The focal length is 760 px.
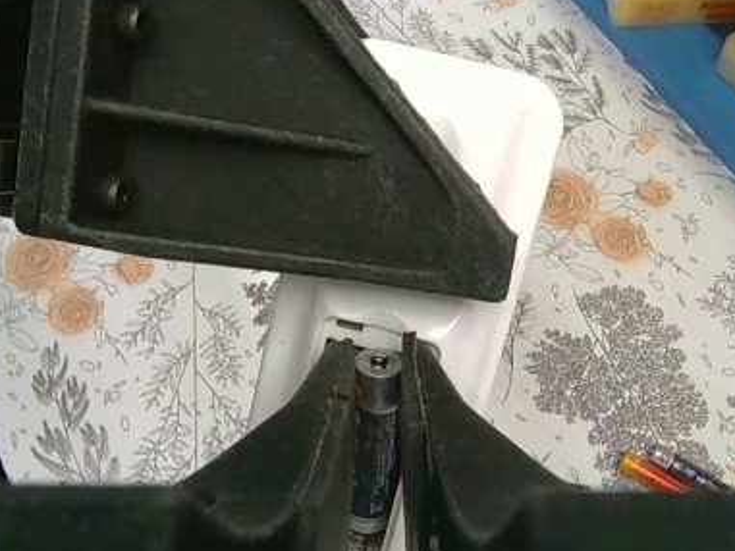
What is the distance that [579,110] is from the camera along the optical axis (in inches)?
18.43

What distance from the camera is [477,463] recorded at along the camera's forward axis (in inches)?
3.44

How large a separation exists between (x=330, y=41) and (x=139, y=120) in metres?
0.035

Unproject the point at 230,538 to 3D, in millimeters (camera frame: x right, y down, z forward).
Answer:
(-8, 15, 43)

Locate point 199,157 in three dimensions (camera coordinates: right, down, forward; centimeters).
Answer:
(-3.0, -2.1, 13.7)

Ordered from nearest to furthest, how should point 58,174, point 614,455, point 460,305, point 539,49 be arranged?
point 58,174 → point 460,305 → point 614,455 → point 539,49

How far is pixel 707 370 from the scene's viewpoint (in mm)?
397

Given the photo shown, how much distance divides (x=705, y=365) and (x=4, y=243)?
1.300 feet

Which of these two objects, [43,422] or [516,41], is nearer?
[43,422]

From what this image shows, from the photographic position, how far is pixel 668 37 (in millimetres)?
475

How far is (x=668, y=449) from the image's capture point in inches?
14.86

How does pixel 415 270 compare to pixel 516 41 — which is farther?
pixel 516 41

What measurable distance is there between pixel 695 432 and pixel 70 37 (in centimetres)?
36.0

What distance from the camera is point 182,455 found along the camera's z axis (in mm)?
387

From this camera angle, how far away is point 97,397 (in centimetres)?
40.1

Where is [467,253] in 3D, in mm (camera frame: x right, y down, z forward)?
(18, -4, 137)

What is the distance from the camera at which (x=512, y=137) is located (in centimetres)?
14.2

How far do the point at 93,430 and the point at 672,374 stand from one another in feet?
0.994

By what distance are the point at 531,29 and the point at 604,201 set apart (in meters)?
0.135

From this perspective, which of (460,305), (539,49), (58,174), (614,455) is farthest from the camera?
(539,49)

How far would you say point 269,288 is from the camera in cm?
42.3

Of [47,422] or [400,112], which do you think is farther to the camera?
[47,422]

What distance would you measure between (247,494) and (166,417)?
33.4cm
